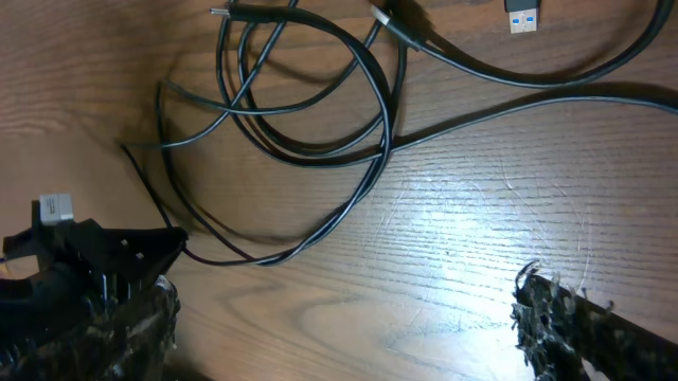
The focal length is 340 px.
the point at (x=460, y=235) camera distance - 22.5 centimeters
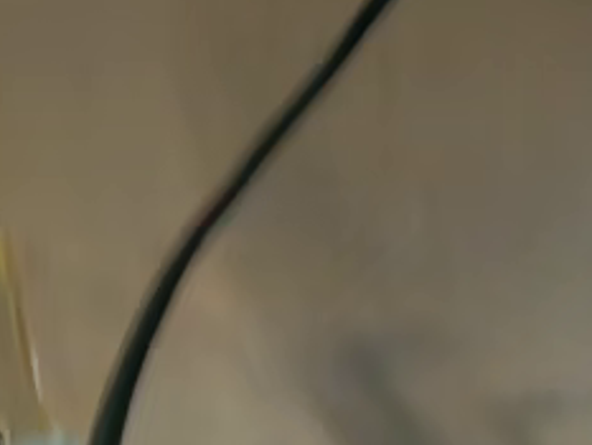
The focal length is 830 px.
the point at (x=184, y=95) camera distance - 47.4 centimeters
